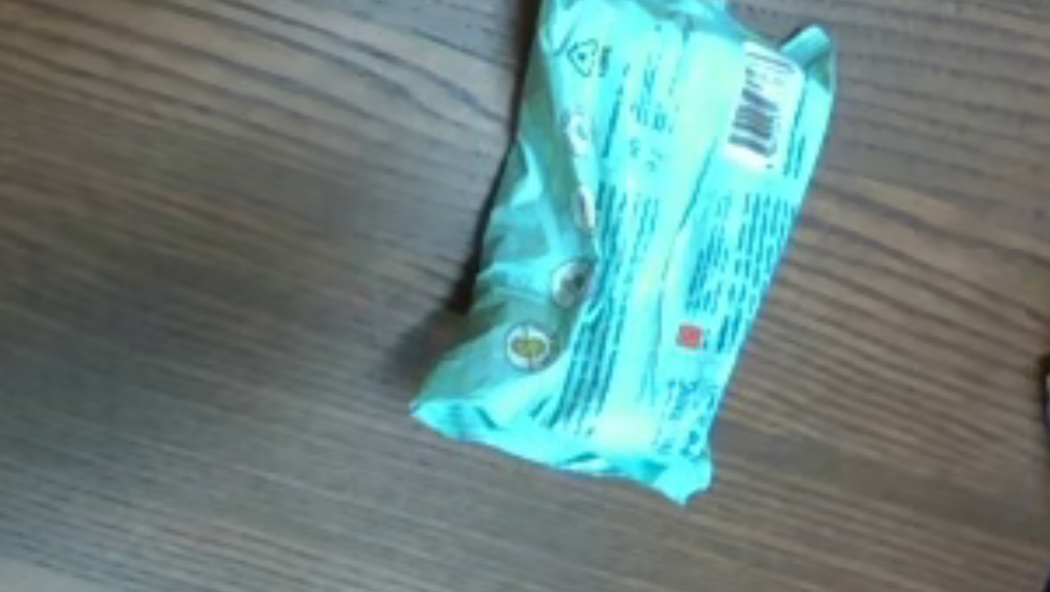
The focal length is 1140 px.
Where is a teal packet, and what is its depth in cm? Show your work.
Pixel: (670, 113)
Opposite edges: (499, 186), (770, 270)
Apparent size = √((770 - 499)² + (270 - 186)²) = 284 px
Real size ≈ 6.8 cm
Distance = focal length · real size / apparent size = 1140 · 6.8 / 284 = 27.3 cm
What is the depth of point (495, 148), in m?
0.293
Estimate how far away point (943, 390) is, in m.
0.313
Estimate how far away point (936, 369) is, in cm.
31.2
